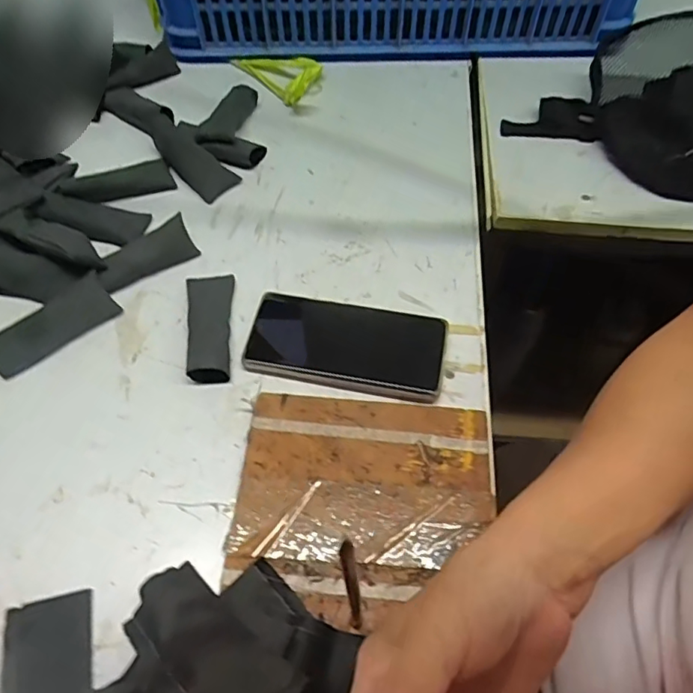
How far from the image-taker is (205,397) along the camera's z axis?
441mm

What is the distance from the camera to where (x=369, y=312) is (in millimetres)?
471

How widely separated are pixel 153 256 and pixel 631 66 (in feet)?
1.822

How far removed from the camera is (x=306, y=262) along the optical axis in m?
0.512

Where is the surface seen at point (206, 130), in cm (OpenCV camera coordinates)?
(-14.3, -22.0, 56.2)

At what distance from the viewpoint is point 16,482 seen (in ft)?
1.308

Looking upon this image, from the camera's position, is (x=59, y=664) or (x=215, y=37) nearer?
(x=59, y=664)

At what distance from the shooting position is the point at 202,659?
30.8 cm

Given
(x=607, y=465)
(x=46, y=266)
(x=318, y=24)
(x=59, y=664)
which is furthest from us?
(x=318, y=24)

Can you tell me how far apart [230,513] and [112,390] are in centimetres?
14.4

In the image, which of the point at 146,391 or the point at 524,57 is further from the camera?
the point at 524,57

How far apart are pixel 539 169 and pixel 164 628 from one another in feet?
1.707

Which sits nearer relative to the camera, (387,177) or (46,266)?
(46,266)

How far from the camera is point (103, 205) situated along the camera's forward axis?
528mm

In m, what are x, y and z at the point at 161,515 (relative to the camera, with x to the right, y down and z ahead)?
(-0.131, 0.119, 0.389)

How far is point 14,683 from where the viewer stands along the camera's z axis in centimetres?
33.2

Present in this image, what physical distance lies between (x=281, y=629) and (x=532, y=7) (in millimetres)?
661

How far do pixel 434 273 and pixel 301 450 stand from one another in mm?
208

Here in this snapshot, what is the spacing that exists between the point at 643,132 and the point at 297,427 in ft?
1.460

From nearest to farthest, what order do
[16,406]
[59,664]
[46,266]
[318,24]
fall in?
[59,664] → [16,406] → [46,266] → [318,24]

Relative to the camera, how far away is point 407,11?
2.056ft

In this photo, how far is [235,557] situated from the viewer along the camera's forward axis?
36.4 centimetres

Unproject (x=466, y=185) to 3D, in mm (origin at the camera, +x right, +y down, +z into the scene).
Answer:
(123, -164, 563)
